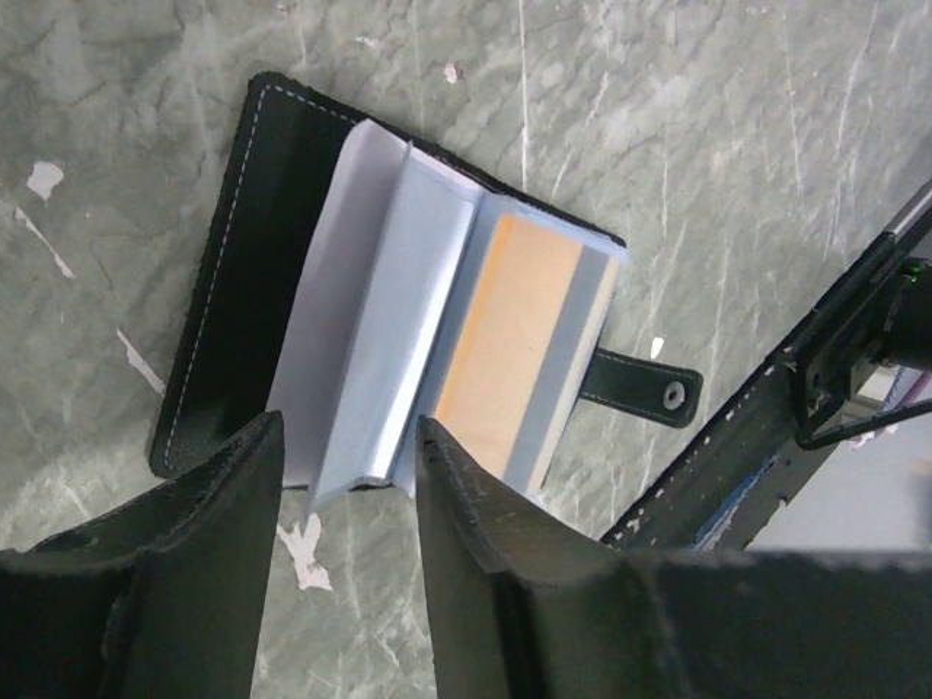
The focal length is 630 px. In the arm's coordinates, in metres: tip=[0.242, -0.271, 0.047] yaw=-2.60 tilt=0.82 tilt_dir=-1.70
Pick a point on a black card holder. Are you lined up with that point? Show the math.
Black card holder: at (296, 124)
Going straight down, the gripper lands at: (314, 405)
Offset right in the picture ≈ 0.001 m
Offset up in the picture ≈ 0.069 m
Picture right, in the arm's axes = (cos(yaw), sin(yaw)) = (cos(-2.60), sin(-2.60)) = (-0.857, -0.516)
Picture up, in the arm's axes = (-sin(yaw), cos(yaw)) = (0.516, -0.857)
Move = offset right × picture right + offset up × picture up = 0.001 × (-0.857, -0.516) + 0.069 × (0.516, -0.857) = (0.035, -0.060) m
Target = tip + move = (0.242, -0.271) + (0.035, -0.060) = (0.277, -0.331) m
Length of the move = √(0.035² + (-0.060)²) = 0.069 m
Lined up (within 0.02 m)? 0.069 ≥ 0.02, so no
